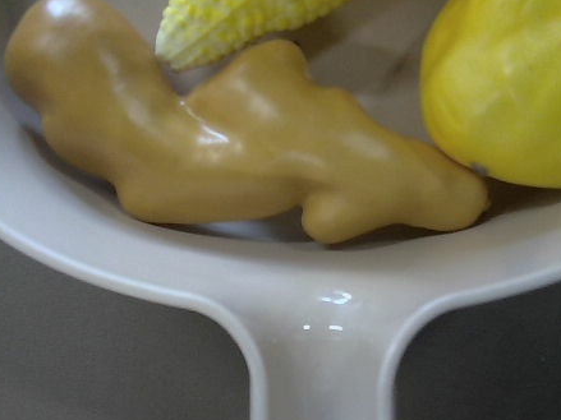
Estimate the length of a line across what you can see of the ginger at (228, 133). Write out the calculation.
True size: about 12.3 cm
Edges: (10, 81), (486, 196)
Size in pixels = sqrt((486 - 10)^2 + (196 - 81)^2) = 490 px
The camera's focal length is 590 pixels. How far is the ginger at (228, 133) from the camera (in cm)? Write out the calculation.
Depth = focal length * true size / size in pixels = 590 * 12.3 / 490 = 14.8 cm
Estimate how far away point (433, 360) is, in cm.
19.8
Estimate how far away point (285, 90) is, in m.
0.146
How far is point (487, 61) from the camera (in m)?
0.132
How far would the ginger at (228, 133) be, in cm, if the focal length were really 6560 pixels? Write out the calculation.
Depth = focal length * true size / size in pixels = 6560 * 12.3 / 490 = 164.7 cm
